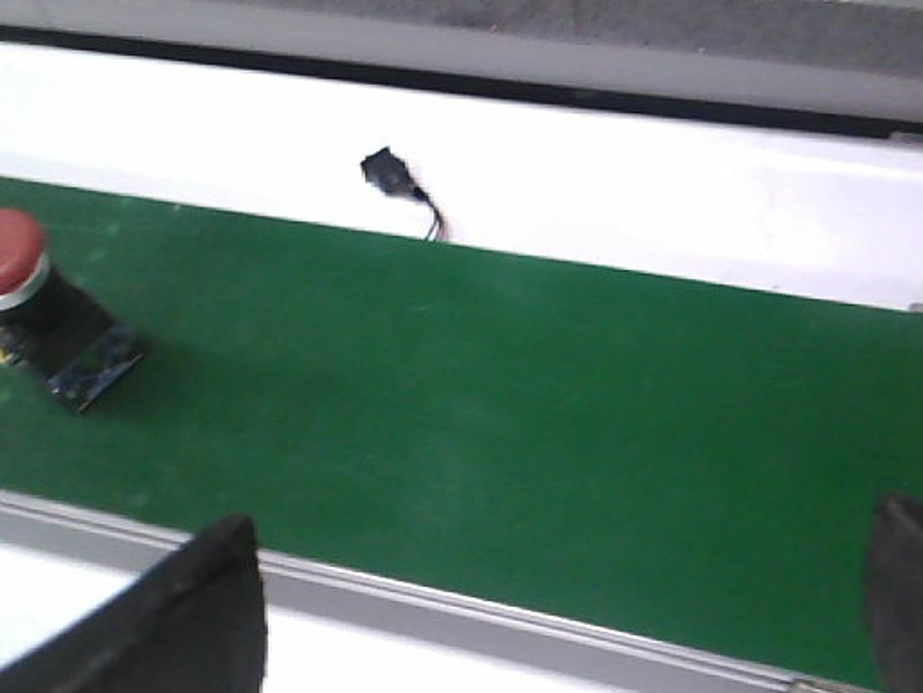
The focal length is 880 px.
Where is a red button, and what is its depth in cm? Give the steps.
Pixel: (15, 238)
Opposite edges: (14, 209), (14, 290)
Apparent span = 290 - 209 = 81 px
Actual span ≈ 2.9 cm
Distance = focal length × actual span / apparent span = 880 × 2.9 / 81 = 31.5 cm
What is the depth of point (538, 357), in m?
0.347
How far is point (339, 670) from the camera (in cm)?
34.9
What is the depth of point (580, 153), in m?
0.507
